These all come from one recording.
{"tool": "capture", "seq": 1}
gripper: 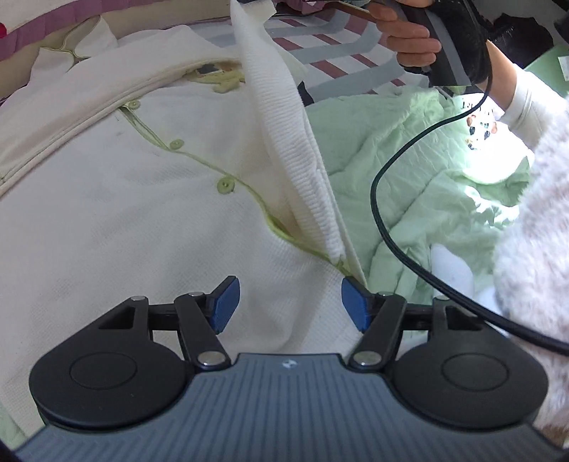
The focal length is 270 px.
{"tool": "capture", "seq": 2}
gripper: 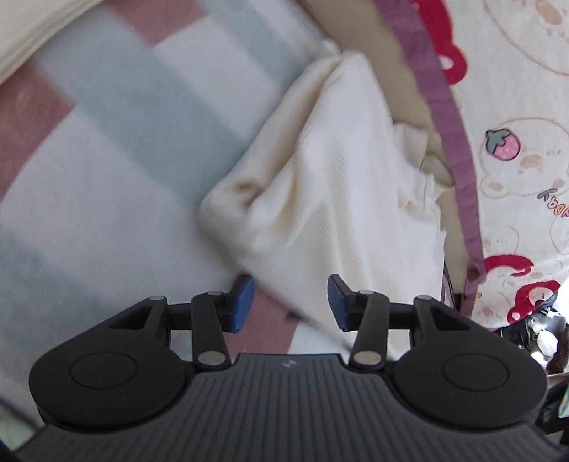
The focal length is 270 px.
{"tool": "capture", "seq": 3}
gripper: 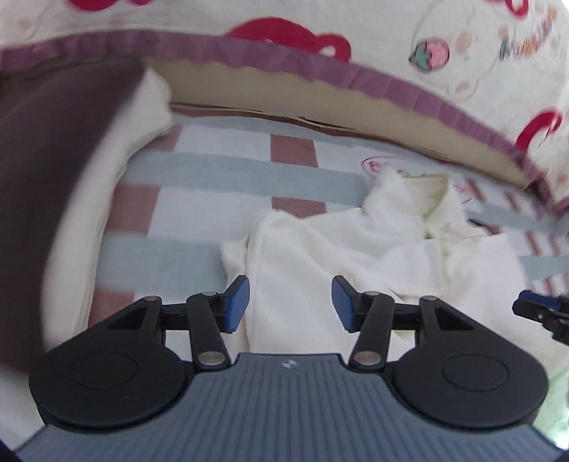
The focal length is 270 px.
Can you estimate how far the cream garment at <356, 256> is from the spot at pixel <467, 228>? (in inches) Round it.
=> 8
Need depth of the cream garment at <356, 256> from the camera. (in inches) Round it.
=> 10
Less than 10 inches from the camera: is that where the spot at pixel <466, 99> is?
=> nope
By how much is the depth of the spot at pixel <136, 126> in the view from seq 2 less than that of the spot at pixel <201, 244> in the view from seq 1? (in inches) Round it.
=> 3
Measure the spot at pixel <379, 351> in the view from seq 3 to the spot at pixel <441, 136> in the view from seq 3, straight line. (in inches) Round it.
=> 21
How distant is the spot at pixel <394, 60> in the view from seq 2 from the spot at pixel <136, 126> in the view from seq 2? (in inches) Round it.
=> 13
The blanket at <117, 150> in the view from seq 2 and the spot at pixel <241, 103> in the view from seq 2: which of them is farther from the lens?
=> spot at pixel <241, 103> in the view from seq 2
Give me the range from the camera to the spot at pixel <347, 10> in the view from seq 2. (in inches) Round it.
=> 10
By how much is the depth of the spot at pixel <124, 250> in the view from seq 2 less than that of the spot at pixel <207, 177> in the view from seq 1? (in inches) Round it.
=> 5
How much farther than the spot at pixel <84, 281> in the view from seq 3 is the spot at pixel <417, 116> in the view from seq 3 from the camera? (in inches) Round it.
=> 10
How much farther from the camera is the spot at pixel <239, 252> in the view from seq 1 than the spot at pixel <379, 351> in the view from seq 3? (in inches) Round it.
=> 5
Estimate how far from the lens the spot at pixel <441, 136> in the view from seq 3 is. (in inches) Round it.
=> 18
